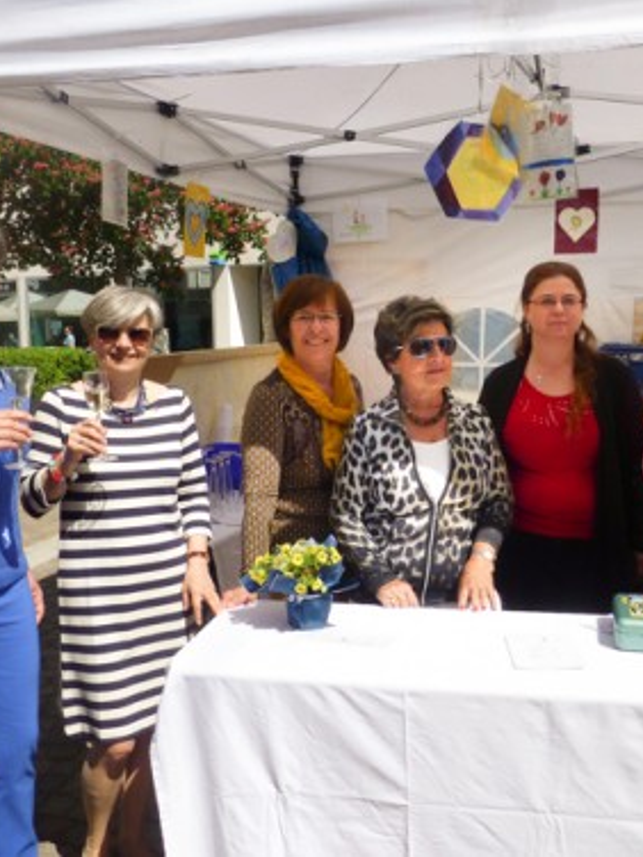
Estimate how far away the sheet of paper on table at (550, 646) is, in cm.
177.1
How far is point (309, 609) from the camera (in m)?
1.906
